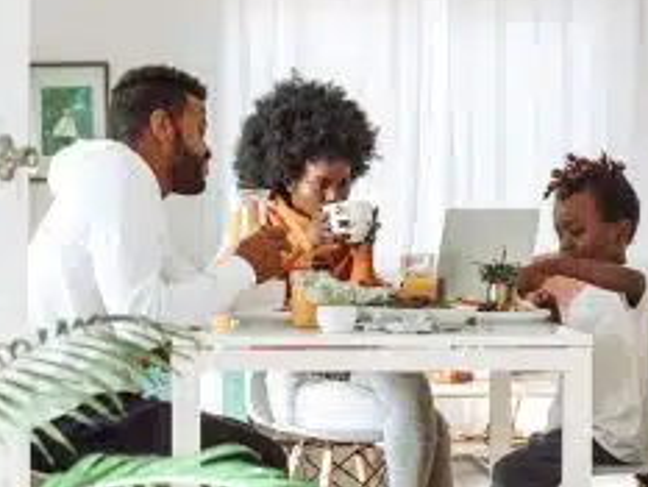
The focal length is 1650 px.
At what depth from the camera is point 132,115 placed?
3544mm

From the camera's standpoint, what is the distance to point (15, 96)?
89.9 inches

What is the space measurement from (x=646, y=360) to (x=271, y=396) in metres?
0.96

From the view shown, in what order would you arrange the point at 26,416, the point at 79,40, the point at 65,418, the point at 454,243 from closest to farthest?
the point at 26,416 < the point at 65,418 < the point at 454,243 < the point at 79,40

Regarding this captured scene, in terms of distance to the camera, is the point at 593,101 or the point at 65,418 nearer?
the point at 65,418

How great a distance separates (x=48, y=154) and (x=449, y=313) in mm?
3968

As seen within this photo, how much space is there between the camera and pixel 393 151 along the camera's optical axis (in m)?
7.15

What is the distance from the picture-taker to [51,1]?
7052 mm

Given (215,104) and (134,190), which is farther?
(215,104)

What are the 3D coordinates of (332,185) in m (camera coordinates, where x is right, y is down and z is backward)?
(0.02, -0.15, -4.16)

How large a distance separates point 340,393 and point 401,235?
312 centimetres

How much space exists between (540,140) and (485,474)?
1.56 metres

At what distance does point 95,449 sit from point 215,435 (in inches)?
11.4

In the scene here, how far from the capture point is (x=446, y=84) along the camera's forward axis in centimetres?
719

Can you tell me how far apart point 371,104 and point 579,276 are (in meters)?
3.42

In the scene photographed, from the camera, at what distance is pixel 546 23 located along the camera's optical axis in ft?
23.7

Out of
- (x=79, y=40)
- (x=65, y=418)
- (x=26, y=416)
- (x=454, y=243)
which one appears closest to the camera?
(x=26, y=416)

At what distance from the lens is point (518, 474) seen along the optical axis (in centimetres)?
368

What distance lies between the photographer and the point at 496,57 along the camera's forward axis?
722 cm

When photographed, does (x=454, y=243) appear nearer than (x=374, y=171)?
Yes

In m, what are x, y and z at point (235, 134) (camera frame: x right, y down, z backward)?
(-0.39, -0.47, -7.13)

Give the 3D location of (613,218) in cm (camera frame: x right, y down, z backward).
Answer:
(69, -6, -393)

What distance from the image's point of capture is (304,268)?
392cm
